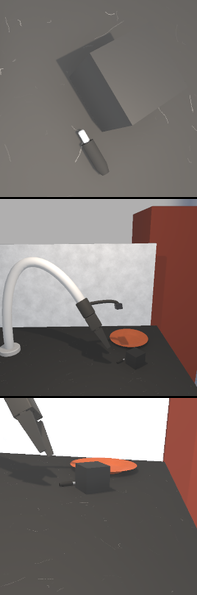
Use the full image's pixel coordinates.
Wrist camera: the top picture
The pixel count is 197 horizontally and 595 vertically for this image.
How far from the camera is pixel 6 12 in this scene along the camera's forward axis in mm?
209

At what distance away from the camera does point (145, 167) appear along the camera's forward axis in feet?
0.74

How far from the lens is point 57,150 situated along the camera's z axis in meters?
0.20

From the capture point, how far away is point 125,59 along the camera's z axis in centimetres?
17.5

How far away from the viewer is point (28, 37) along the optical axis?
212 mm

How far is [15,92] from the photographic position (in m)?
0.20
